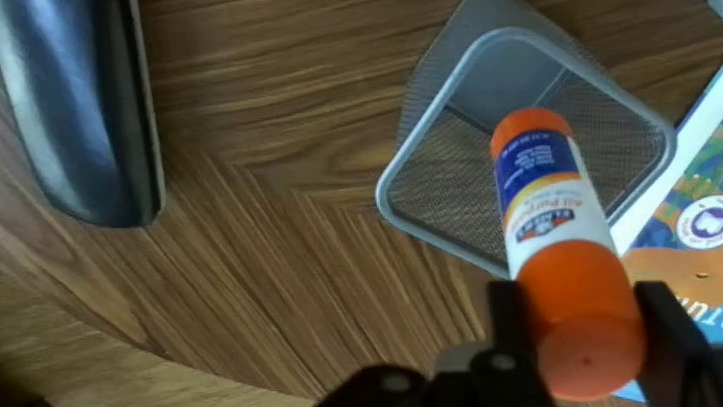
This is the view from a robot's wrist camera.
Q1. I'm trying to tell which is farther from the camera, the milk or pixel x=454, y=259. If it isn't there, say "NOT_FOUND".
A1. NOT_FOUND

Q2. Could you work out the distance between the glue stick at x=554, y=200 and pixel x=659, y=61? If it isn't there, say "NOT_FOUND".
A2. 23.8 cm

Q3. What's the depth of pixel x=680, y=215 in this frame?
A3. 39.3 cm

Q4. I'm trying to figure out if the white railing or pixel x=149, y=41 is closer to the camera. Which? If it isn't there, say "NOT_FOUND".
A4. NOT_FOUND

